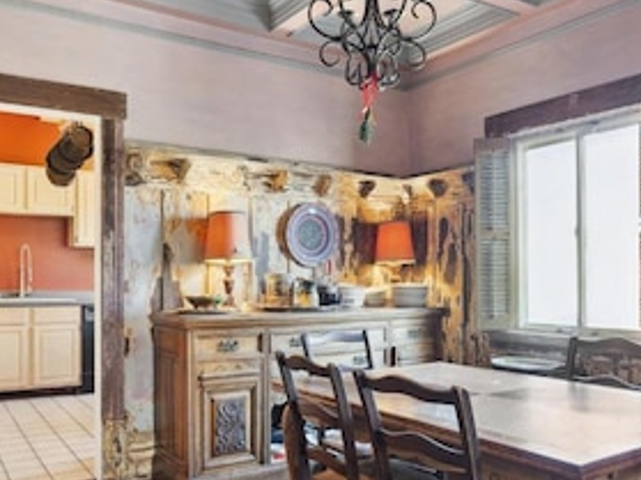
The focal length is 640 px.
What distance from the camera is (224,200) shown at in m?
4.31

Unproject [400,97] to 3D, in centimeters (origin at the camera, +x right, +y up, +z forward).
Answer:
(66, 114, 529)

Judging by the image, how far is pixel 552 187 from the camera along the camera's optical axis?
13.8ft

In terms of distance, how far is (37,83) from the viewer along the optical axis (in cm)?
373

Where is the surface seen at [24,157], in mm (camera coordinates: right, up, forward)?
(-3244, 879, 7120)

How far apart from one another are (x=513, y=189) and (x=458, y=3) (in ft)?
4.10

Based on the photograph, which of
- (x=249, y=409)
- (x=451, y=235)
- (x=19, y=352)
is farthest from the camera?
(x=19, y=352)

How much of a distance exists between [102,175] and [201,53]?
3.55 feet

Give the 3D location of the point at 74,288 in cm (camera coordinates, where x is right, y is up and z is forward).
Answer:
(-288, -59, 751)

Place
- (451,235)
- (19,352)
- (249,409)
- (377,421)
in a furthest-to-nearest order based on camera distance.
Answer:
(19,352) > (451,235) > (249,409) > (377,421)

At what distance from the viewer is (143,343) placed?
13.0 feet

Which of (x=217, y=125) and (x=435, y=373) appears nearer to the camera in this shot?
(x=435, y=373)

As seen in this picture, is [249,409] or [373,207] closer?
[249,409]

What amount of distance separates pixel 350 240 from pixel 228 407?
1.72 meters

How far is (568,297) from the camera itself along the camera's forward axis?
13.3 feet

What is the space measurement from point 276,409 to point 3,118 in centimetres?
496

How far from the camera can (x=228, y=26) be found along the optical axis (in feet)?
13.9

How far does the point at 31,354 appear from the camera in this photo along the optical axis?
6.64 m

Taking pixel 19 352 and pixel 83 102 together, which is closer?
pixel 83 102

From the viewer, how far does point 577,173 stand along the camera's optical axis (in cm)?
402

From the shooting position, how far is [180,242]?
413 centimetres

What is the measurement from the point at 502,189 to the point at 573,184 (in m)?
0.45

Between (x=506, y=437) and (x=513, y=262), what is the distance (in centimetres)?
257
